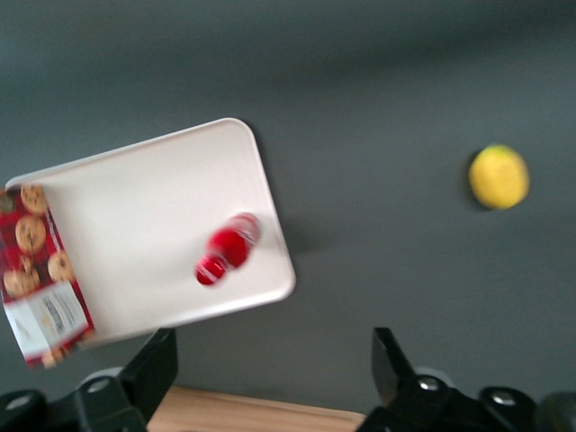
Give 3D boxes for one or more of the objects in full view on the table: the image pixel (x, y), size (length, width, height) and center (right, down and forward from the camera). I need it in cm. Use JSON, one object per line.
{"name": "yellow lemon", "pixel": [498, 175], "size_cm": [8.1, 6.3, 4.2], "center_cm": [26.9, -5.1, 44.6]}

